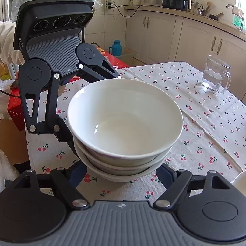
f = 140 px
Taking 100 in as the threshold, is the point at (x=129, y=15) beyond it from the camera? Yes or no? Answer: No
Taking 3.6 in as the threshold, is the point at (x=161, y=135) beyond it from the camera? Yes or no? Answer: Yes
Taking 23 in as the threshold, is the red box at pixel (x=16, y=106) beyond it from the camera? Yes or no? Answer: No
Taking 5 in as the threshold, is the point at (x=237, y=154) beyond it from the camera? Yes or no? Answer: Yes
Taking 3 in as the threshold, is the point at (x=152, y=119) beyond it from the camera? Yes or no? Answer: Yes
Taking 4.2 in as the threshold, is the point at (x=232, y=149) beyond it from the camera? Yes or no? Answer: Yes
